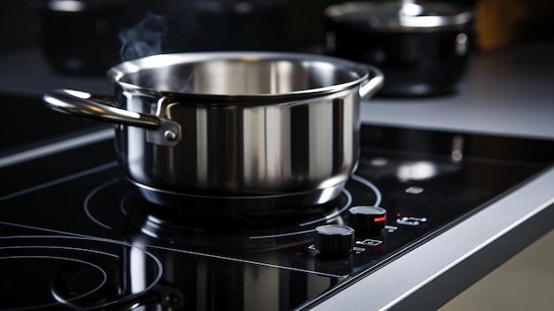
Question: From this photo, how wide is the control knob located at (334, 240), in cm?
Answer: 2.9 centimetres

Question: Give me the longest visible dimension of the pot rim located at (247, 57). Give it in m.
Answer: 0.228 metres

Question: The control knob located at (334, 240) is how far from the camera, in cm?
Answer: 112.7 centimetres

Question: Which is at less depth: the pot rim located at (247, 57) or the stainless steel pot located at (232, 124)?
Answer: The stainless steel pot

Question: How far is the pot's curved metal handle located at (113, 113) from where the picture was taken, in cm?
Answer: 113.9 centimetres

